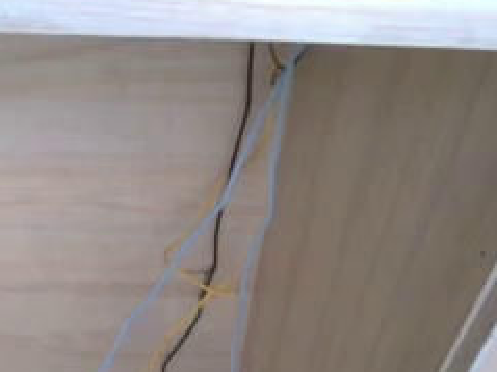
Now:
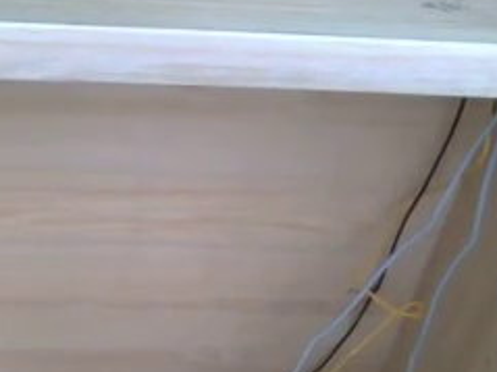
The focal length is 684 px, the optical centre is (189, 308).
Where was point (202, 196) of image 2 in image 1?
[11, 175]
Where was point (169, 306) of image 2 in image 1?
[7, 288]
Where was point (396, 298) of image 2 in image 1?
[234, 279]
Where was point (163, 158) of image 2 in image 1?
out of view
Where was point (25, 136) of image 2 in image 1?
out of view
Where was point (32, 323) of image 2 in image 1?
out of view
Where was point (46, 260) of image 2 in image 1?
out of view
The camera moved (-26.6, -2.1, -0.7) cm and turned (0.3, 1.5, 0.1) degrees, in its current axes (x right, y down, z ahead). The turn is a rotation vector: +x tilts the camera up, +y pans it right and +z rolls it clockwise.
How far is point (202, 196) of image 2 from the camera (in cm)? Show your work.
Match in image 1: (11, 175)
Lens distortion: small
With the camera's turn undone = (11, 175) rotated by (-0.3, -1.5, -0.1) degrees = (-8, 178)
Shift in x = -8 − 202 = -210 px
Pixels from centre = -8 − 189 = -197 px
Depth = (focal length × move right − pixels from centre × move ahead) / shift = (684 × (-26.6) − (-197) × (-0.7)) / (-210) = (-18194.4 − 137.9) / (-210) = -18332.3 / (-210) = 87.3 cm
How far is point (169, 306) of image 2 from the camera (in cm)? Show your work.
Match in image 1: (7, 288)
Lens distortion: small
With the camera's turn undone = (7, 288) rotated by (-0.3, -1.5, -0.1) degrees = (-12, 292)
Shift in x = -12 − 169 = -181 px
Pixels from centre = -12 − 189 = -201 px
Depth = (focal length × move right − pixels from centre × move ahead) / shift = (684 × (-26.6) − (-201) × (-0.7)) / (-181) = (-18194.4 − 140.7) / (-181) = -18335.1 / (-181) = 101.3 cm
